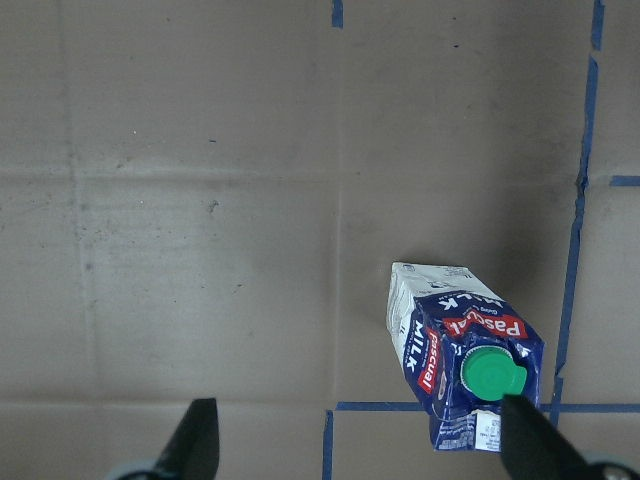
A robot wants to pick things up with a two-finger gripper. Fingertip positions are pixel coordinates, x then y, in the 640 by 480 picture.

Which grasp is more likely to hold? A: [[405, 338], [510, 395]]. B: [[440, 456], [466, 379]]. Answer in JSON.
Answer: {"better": "A", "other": "finger_hits_object"}

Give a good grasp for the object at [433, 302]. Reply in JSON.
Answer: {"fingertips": [[409, 393], [503, 421]]}

